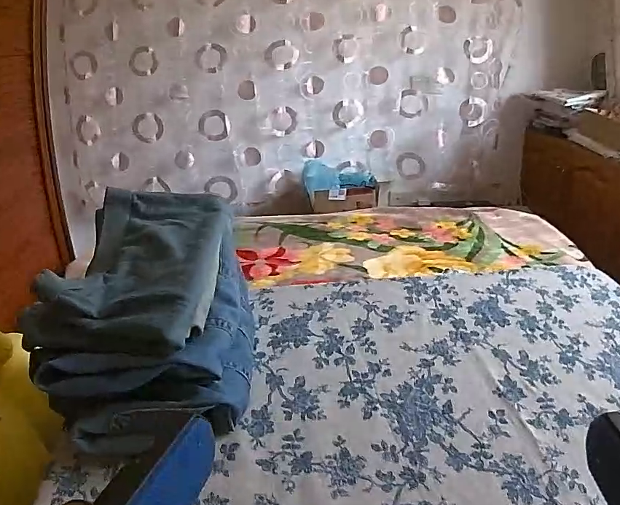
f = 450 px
Operator: Estimate the real-world distance between the point at (x=342, y=411) and the point at (x=430, y=348).
Robot: Approximately 0.12 m.
Operator: Which one is closer to the lens, the point at (x=220, y=121) or the point at (x=240, y=236), in this image?
Robot: The point at (x=240, y=236).
Operator: hey which is further back, the point at (x=462, y=113) or the point at (x=430, y=348)
Robot: The point at (x=462, y=113).
Operator: Of the point at (x=313, y=106) and the point at (x=342, y=411), which lies nearer to the camera?
Robot: The point at (x=342, y=411).
Operator: Now find how far the point at (x=462, y=113) is from the point at (x=240, y=236).
Robot: Approximately 1.39 m.
Operator: What's the camera depth reading for the point at (x=355, y=55)?
Robot: Approximately 1.99 m.
Operator: I want to know how far the point at (x=355, y=55) is from the point at (x=313, y=106).
Robot: Approximately 0.31 m.
